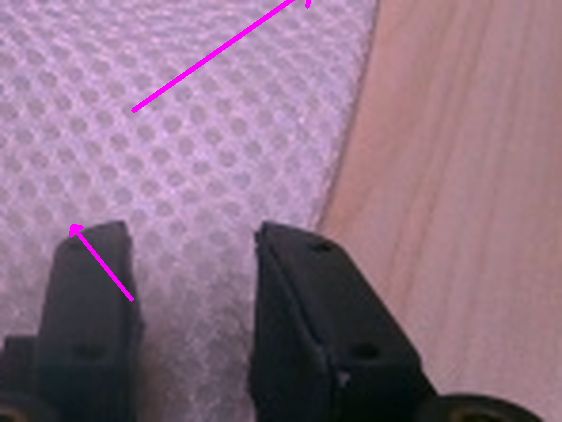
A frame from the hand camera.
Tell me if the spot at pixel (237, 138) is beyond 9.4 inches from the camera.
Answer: no
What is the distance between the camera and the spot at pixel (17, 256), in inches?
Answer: 5 inches
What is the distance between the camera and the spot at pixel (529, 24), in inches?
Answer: 6 inches
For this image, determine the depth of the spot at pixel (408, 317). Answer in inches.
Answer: 5 inches
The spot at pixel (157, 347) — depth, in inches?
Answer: 4 inches
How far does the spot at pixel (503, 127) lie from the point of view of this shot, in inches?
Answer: 6 inches
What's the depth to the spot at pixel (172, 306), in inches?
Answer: 4 inches
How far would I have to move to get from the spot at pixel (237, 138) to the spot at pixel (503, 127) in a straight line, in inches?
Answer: 2 inches
